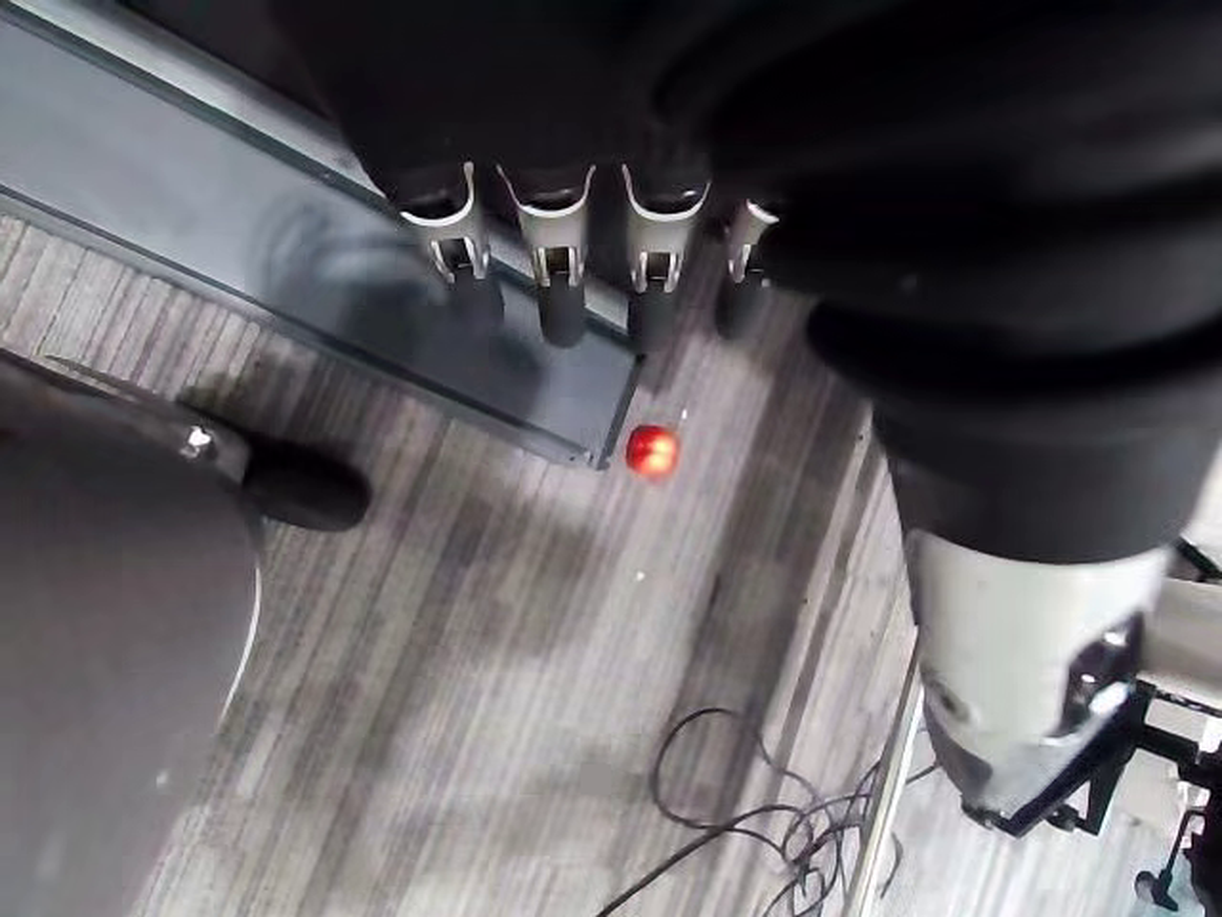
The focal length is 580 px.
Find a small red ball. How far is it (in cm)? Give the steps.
Location: (652, 451)
Edge pixels: (625, 451), (680, 451)
Apparent span = 680 - 625 = 55 px
Actual span ≈ 6.4 cm
Depth = focal length * actual span / apparent span = 580 * 6.4 / 55 = 67.5 cm
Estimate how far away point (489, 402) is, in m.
0.47
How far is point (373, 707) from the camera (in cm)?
59.1
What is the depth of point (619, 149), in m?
0.08
